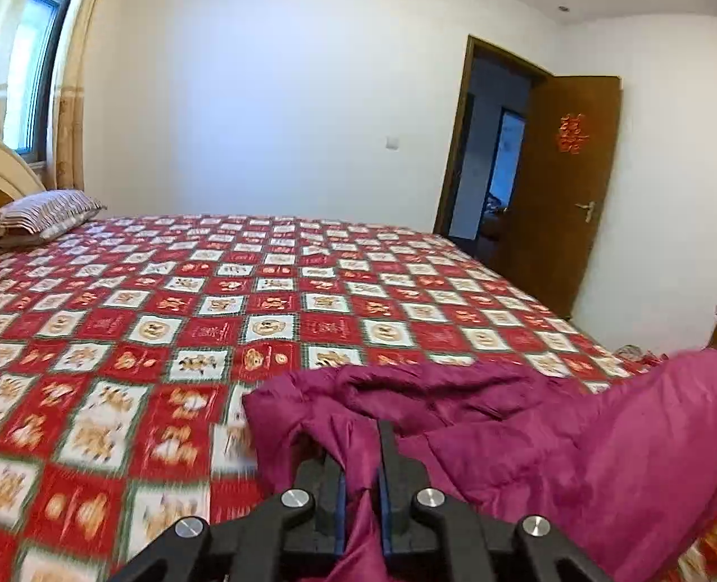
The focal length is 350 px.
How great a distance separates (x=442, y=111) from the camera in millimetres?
2255

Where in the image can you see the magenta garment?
(550, 448)

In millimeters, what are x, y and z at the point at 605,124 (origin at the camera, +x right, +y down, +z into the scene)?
(1689, -1244, 1759)

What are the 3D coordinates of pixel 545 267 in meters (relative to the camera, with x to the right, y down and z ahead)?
(1.468, -0.224, 2.464)

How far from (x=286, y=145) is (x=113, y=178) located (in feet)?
3.919

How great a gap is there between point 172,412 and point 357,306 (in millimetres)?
394

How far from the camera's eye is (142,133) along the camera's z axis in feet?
5.814

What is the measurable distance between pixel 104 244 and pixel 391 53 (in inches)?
83.77

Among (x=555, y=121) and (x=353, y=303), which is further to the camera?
(x=555, y=121)

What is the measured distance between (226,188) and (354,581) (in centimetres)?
234.0

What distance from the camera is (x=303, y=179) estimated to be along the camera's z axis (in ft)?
7.291

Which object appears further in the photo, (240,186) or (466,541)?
(240,186)

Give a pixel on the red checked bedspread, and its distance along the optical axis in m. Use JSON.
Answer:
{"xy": [185, 313], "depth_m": 0.554}

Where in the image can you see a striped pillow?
(39, 215)

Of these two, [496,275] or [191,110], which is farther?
[191,110]

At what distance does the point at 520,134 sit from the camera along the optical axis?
4.052 metres

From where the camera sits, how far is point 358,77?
6.667ft

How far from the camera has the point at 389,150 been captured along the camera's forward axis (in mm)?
2294

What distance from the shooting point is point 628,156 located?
169.4 cm

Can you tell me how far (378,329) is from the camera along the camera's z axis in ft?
1.926
